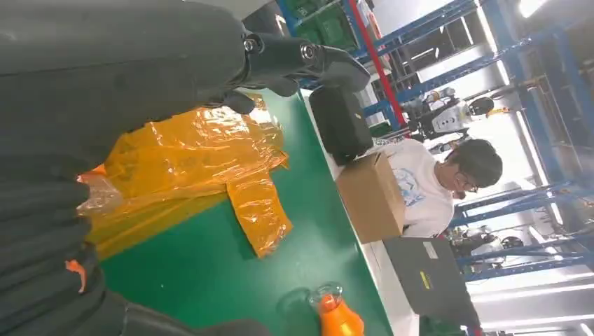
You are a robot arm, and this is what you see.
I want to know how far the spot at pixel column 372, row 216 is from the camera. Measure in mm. ~844 millimetres
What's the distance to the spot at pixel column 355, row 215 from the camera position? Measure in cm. ~86.0 centimetres
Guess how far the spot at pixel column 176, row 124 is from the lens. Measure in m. ~0.390 metres
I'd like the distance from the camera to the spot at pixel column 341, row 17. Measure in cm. ~252.2 centimetres
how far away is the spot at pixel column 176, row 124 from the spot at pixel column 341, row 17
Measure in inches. ~98.9 inches
